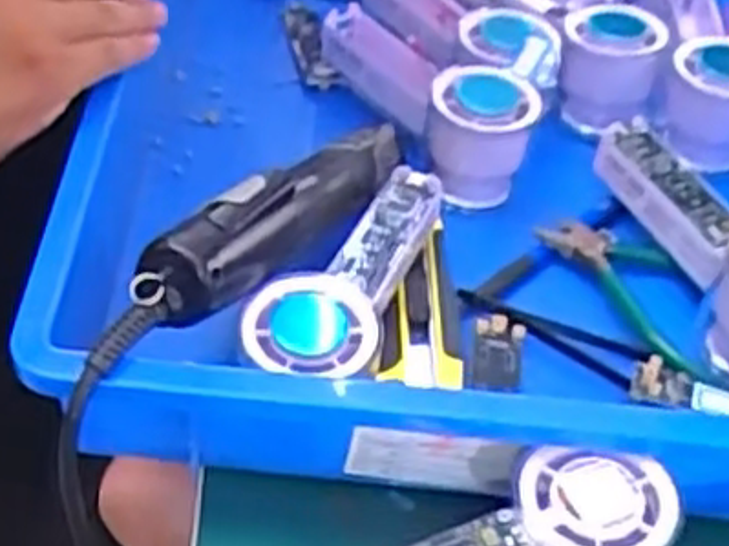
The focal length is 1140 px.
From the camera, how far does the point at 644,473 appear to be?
43.1cm

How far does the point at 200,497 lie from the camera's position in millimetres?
482

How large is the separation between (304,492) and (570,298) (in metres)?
0.184

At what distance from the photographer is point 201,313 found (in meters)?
0.448

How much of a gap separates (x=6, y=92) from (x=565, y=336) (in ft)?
0.925

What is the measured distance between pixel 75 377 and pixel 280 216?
0.118 metres

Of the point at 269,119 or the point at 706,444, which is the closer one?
the point at 706,444

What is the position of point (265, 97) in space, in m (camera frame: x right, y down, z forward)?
(-0.059, -0.106, 0.679)

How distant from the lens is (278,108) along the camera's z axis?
0.687 metres

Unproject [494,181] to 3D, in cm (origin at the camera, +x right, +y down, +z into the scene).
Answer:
(6.7, -4.7, 59.7)

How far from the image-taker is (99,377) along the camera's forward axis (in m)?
0.415

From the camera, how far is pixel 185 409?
0.430 meters

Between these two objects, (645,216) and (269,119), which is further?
(269,119)

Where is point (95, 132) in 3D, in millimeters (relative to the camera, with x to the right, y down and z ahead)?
(-130, -68, 541)

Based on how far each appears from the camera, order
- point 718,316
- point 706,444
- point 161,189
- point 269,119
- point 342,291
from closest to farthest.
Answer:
point 706,444
point 342,291
point 718,316
point 161,189
point 269,119

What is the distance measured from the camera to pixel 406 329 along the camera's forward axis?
0.546 meters

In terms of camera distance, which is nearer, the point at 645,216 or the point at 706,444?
the point at 706,444

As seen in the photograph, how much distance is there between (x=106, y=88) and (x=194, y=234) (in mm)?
120

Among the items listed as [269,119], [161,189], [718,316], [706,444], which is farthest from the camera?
[269,119]

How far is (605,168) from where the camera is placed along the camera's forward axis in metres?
0.589

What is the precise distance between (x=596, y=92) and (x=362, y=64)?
134 millimetres

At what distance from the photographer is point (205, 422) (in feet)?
1.437

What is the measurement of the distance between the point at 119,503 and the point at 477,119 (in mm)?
279
